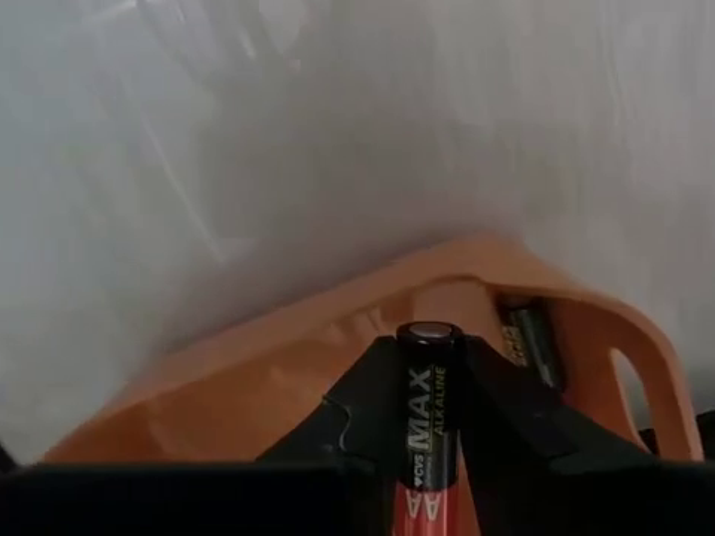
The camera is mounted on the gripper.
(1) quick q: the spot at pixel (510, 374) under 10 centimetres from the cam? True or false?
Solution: True
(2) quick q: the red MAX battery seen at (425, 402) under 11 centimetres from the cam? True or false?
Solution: True
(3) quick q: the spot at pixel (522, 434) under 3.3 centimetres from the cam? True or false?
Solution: False
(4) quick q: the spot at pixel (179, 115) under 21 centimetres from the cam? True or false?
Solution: True
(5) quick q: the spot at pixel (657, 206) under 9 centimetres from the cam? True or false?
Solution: False
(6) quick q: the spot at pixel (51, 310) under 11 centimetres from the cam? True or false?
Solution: False
